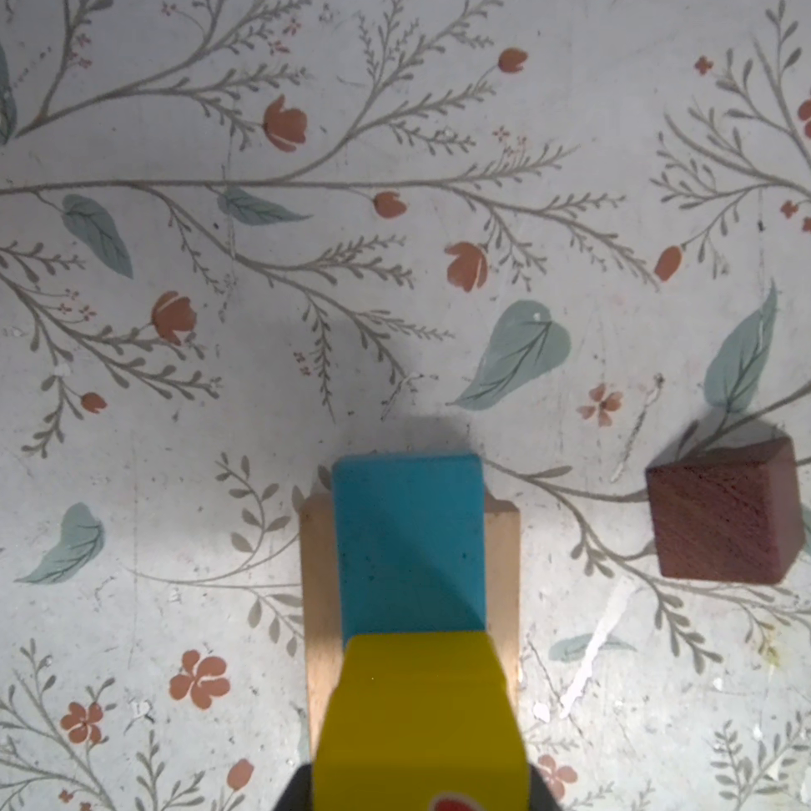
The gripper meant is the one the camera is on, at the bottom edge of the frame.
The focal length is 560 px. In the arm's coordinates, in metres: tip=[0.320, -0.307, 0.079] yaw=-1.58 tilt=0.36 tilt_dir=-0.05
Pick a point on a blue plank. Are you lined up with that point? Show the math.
Blue plank: pixel (410, 539)
Going straight down, the gripper lands at: (408, 802)
Gap right in the picture ≈ 0.001 m
Gap up in the picture ≈ 0.037 m
Picture right, in the arm's axes = (cos(yaw), sin(yaw)) = (cos(-1.58), sin(-1.58)) = (-0.009, -1.000)
Picture up, in the arm's axes = (-sin(yaw), cos(yaw)) = (1.000, -0.009)
Move = gap right * picture right + gap up * picture up = 0.001 * (-0.009, -1.000) + 0.037 * (1.000, -0.009) = (0.037, -0.001) m
Goal = tip + move = (0.320, -0.307) + (0.037, -0.001) = (0.357, -0.308) m
Length of the move = sqrt(0.037^2 + (-0.001)^2) = 0.037 m
Lined up (within 0.02 m)? 0.037 >= 0.02, so no
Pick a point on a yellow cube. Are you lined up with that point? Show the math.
Yellow cube: pixel (420, 791)
Going straight down, the gripper lands at: (408, 802)
Gap right in the picture ≈ 0.002 m
Gap up in the picture ≈ 0.014 m
Picture right, in the arm's axes = (cos(yaw), sin(yaw)) = (cos(-1.58), sin(-1.58)) = (-0.009, -1.000)
Picture up, in the arm's axes = (-sin(yaw), cos(yaw)) = (1.000, -0.009)
Move = gap right * picture right + gap up * picture up = 0.002 * (-0.009, -1.000) + 0.014 * (1.000, -0.009) = (0.014, -0.002) m
Goal = tip + move = (0.320, -0.307) + (0.014, -0.002) = (0.334, -0.309) m
Length of the move = sqrt(0.014^2 + (-0.002)^2) = 0.014 m
Lined up (within 0.02 m)? 0.014 < 0.02, so yes
